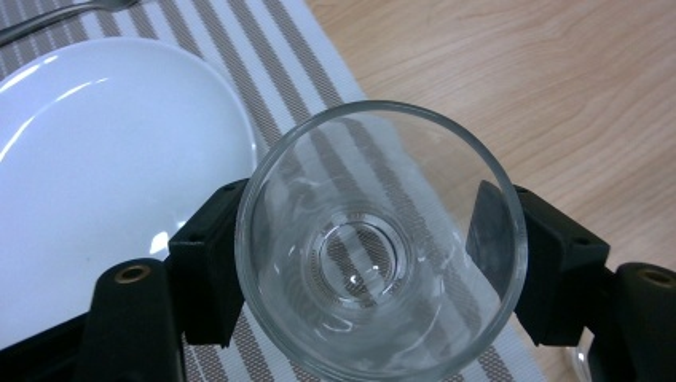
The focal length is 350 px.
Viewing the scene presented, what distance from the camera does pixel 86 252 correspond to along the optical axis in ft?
0.669

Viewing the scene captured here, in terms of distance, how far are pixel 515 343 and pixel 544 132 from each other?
127 mm

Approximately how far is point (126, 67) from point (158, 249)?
4.95 inches

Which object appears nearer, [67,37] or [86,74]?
[86,74]

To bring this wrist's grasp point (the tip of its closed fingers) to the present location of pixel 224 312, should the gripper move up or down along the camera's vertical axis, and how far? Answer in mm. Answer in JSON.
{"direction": "down", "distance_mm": 20}

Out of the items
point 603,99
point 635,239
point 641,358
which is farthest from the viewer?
point 603,99

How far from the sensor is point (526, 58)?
229 millimetres

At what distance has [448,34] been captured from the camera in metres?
0.237

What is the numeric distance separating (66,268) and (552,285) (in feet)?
0.799

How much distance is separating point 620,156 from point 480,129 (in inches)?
3.32

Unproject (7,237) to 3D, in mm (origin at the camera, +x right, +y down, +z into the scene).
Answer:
(-200, 28, 207)

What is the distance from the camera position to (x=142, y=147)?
0.719ft

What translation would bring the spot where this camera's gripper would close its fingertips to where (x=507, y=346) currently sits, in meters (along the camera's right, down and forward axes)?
(0.082, 0.076, 0.072)

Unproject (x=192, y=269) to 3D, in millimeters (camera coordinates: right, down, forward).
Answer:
(-31, 17, 73)

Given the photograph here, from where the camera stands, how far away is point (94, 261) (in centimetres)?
20.2

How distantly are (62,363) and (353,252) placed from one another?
0.426 feet

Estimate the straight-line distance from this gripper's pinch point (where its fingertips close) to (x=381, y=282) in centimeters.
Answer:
6.9

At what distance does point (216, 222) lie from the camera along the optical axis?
0.079 meters

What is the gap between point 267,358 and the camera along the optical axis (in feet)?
0.631

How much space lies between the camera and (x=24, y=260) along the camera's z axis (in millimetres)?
203

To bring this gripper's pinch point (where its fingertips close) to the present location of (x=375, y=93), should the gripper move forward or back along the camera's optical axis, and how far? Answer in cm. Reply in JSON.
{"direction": "forward", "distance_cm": 11.6}

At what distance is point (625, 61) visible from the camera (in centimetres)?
22.4

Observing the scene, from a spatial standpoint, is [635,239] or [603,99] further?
[603,99]

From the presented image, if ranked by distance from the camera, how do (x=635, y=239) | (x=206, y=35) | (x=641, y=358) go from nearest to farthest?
(x=641, y=358) < (x=635, y=239) < (x=206, y=35)

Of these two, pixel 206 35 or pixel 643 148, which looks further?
pixel 206 35

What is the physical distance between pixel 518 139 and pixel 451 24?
93 mm

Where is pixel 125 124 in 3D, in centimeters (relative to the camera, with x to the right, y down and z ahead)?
(-13.9, -4.3, 22.4)
